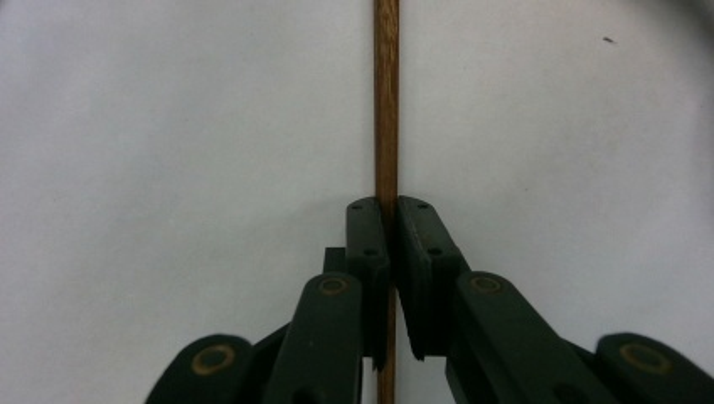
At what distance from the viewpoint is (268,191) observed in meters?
0.11

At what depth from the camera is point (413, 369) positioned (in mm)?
102

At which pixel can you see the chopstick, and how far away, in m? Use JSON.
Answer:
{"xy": [386, 101], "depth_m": 0.105}

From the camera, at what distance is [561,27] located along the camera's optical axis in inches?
4.13

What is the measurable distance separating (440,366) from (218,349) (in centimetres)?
7.3

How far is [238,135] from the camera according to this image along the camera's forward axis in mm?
106

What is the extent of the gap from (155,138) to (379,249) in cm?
7.6

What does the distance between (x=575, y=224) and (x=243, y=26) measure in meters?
0.11

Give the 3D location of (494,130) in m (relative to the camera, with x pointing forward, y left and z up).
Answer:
(0.107, -0.041, 0.021)

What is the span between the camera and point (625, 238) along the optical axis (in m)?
0.11

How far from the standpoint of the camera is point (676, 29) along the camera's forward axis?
10.6 centimetres

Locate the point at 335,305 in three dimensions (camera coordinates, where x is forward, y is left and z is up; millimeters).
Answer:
(60, 3, -17)

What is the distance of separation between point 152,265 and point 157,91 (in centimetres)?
5.1

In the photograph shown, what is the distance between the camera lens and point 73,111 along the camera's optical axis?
0.341 feet

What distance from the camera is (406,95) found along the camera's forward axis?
0.11 m
